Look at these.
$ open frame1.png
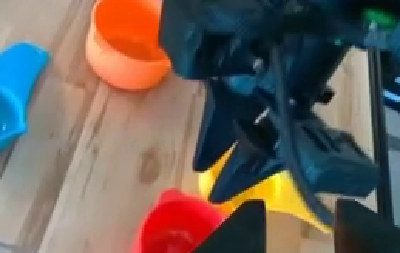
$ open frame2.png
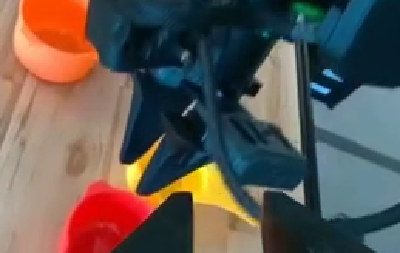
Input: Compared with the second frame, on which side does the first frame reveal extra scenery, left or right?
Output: left
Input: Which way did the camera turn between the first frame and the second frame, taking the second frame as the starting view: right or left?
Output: left
